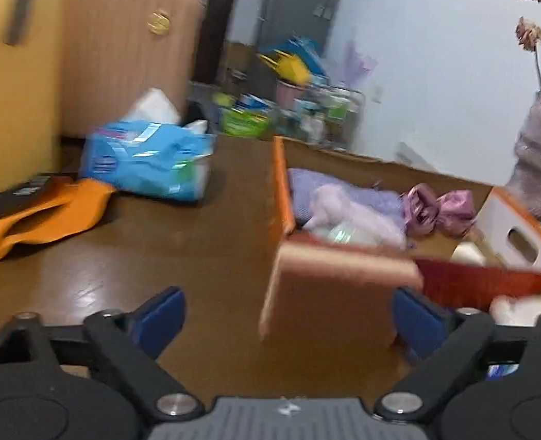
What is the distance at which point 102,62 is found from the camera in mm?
436

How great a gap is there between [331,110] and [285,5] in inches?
50.36

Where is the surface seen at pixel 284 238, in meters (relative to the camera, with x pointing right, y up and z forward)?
(0.010, -0.013, 0.265)

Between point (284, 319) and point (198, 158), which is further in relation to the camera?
point (198, 158)

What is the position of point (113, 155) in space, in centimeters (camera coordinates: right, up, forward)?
(-17.0, 6.8, 38.7)

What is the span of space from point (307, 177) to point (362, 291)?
8.95 inches

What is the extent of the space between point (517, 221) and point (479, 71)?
95.2 centimetres

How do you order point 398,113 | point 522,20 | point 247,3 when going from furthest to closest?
point 247,3 > point 398,113 > point 522,20

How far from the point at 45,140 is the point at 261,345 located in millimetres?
326

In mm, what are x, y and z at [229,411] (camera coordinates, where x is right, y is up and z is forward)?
(-7, -33, 60)

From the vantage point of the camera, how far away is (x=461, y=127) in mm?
1234

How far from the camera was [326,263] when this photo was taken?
0.808 ft

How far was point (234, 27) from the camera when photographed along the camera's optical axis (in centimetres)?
432.8

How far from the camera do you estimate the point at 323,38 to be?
2.90m

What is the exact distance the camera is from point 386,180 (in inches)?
19.52

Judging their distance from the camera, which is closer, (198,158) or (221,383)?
(221,383)

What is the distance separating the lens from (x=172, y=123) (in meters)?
0.42

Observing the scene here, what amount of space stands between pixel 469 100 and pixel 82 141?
1.24m

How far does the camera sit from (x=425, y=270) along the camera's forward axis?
0.28 m

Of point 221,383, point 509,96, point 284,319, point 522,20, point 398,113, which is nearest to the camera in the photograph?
point 221,383

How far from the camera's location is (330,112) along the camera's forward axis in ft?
6.90

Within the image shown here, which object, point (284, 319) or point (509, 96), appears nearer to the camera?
point (284, 319)

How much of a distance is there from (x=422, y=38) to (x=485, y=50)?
0.48 m
